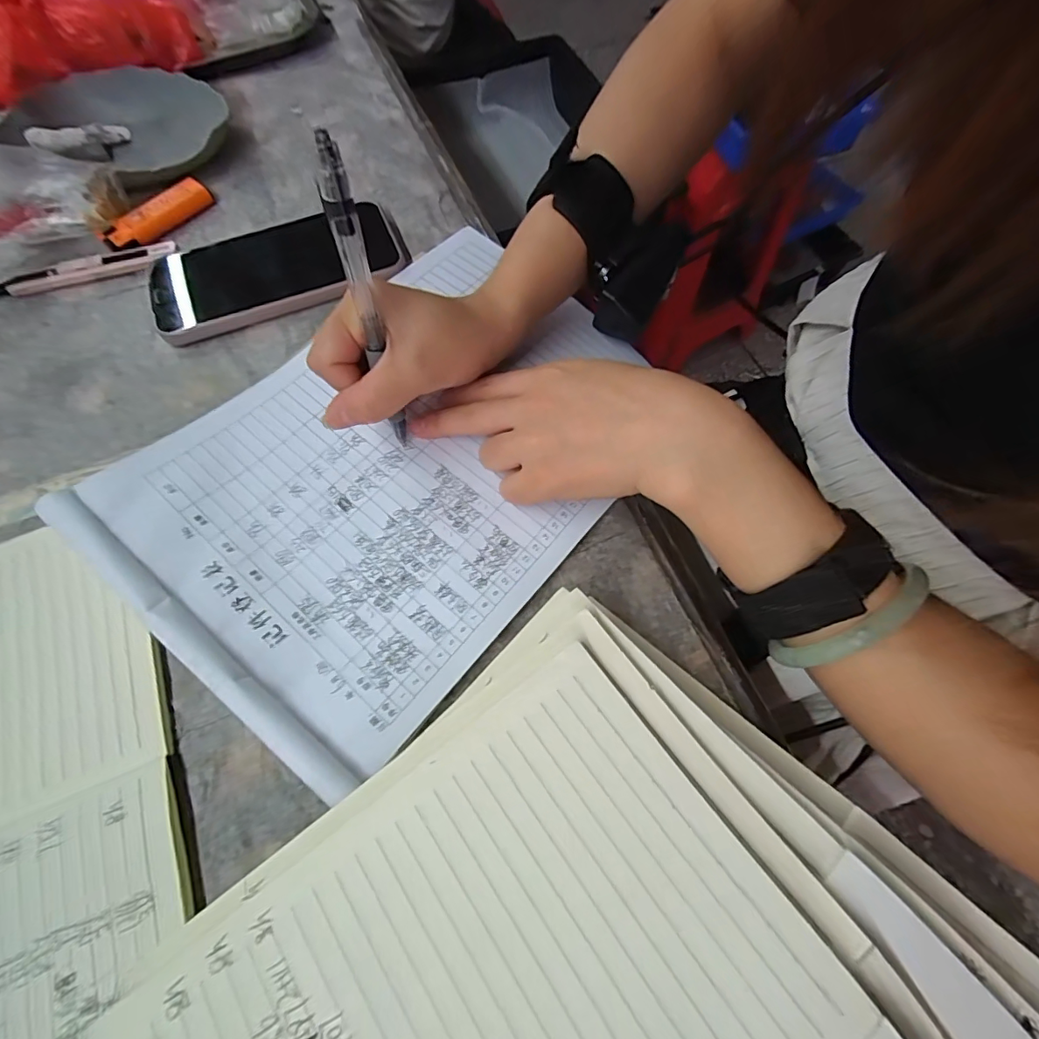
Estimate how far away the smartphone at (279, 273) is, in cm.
33.2
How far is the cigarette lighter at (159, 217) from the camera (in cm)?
35.3
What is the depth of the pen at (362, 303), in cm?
22.5
